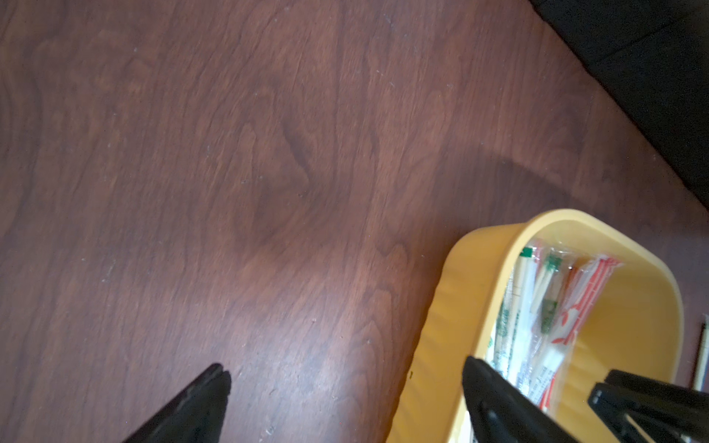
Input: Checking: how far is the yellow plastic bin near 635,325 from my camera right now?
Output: 185 millimeters
